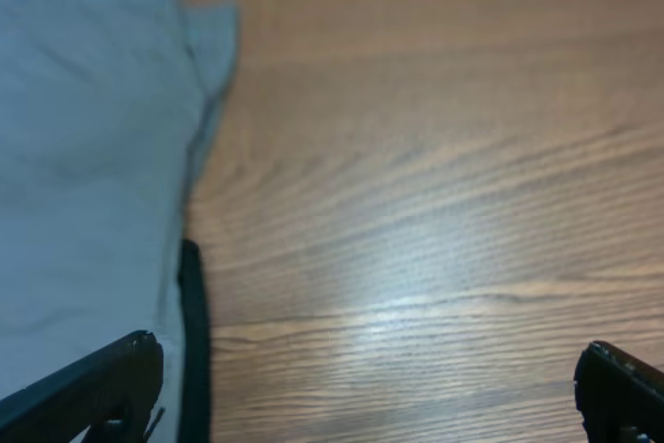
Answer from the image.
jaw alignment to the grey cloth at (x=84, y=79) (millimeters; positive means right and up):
(-210, +13)
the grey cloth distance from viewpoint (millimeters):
317
